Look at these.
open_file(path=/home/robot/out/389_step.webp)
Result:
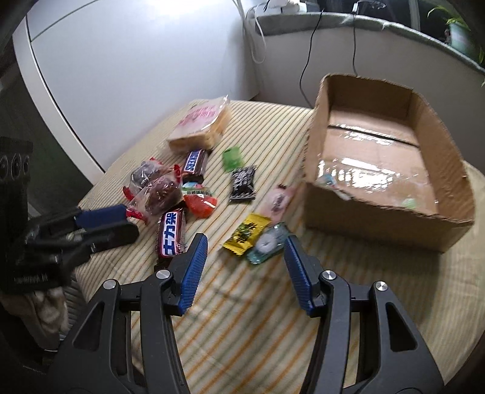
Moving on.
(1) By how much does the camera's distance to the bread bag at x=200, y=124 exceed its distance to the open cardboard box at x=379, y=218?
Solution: Depth difference is 6.5 inches.
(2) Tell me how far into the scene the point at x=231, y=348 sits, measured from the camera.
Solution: Estimated at 4.2 inches.
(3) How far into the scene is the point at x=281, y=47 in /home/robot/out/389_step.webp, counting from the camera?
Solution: 18.5 inches, roughly.
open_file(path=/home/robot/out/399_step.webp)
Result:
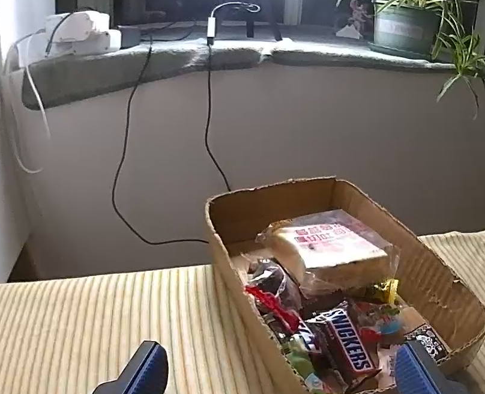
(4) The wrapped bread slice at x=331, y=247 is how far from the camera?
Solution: Looks like 12.3 inches.
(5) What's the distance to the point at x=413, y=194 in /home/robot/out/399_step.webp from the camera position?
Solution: Approximately 30.2 inches.
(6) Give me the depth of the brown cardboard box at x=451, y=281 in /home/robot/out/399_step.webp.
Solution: Maybe 10.9 inches.
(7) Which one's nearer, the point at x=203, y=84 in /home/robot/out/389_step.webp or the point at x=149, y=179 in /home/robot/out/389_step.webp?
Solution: The point at x=149, y=179 in /home/robot/out/389_step.webp is nearer.
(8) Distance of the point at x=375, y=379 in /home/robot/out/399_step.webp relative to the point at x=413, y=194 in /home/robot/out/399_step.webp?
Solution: Close to 24.1 inches.
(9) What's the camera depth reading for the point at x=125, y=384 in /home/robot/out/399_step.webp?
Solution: The camera is 3.4 inches from the point at x=125, y=384 in /home/robot/out/399_step.webp.
